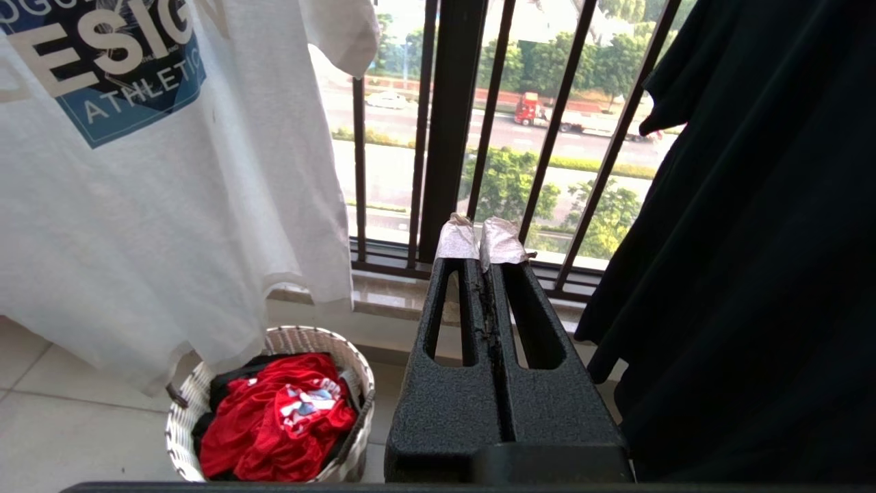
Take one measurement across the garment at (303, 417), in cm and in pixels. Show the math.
Physical size ≈ 25.7 cm
Opposite edges: (215, 417), (355, 417)
Size in the image = 355 − 215 = 140 px
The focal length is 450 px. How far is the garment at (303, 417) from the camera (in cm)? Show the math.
Distance = focal length × physical size ÷ size in the image = 450 × 25.7 ÷ 140 = 82.6 cm
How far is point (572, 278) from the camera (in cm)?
115.5
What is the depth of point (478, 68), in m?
0.792
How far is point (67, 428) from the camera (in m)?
1.152
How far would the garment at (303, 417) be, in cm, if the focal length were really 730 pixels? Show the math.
Distance = focal length × physical size ÷ size in the image = 730 × 25.7 ÷ 140 = 134.0 cm
